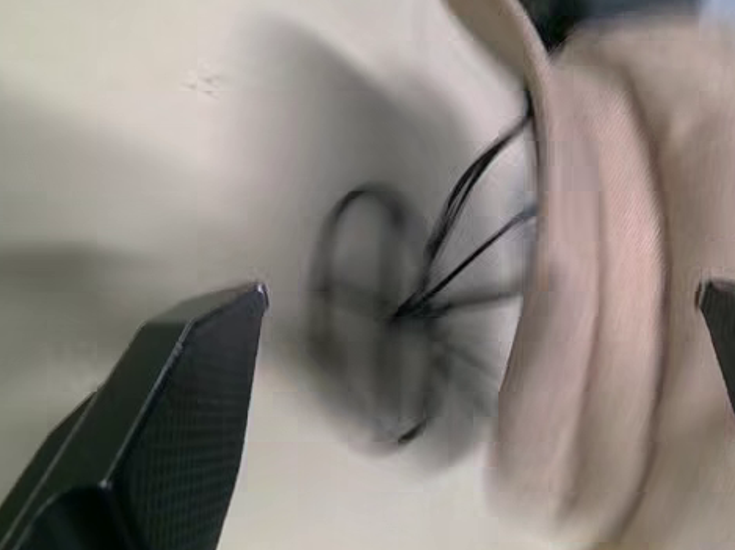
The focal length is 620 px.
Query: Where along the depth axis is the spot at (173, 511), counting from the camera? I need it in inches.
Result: 2.7
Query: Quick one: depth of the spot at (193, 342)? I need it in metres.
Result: 0.072
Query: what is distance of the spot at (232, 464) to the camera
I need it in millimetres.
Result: 90
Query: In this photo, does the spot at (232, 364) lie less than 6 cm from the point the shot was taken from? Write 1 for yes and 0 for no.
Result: 0
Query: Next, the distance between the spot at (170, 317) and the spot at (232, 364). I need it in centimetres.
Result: 1.2
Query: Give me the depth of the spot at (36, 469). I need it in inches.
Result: 2.4
